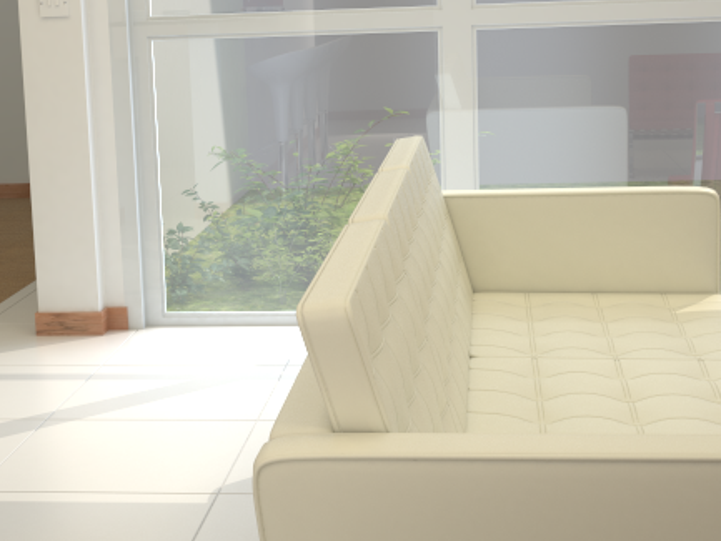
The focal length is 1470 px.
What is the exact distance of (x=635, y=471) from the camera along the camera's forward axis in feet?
6.39

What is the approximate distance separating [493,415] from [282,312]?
296cm

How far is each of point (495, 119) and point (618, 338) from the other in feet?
7.05

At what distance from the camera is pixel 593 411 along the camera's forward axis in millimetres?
3192

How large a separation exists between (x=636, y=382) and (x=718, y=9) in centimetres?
268

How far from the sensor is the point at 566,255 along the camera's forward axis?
438cm

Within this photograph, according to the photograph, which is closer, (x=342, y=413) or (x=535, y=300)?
(x=342, y=413)

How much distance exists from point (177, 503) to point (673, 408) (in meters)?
1.44

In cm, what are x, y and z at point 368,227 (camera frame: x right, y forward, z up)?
(1, 270, 8)

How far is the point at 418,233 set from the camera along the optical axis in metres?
3.35

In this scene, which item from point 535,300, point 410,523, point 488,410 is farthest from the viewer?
point 535,300

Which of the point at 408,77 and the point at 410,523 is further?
the point at 408,77

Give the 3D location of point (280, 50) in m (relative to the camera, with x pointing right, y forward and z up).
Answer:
(-0.32, 5.86, 0.88)

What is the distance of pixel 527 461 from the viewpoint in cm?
196

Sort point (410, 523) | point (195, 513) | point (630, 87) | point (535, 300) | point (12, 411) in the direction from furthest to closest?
point (630, 87)
point (12, 411)
point (535, 300)
point (195, 513)
point (410, 523)

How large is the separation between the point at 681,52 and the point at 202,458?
2.60 m

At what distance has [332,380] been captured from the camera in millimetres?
2070

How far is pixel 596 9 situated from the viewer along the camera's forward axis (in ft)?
18.7

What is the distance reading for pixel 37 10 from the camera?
575 cm

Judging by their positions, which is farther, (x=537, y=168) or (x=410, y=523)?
(x=537, y=168)

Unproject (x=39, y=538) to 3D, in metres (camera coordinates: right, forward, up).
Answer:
(-0.82, 3.75, -0.68)

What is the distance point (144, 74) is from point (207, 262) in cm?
81

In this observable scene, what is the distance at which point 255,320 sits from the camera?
6067 millimetres
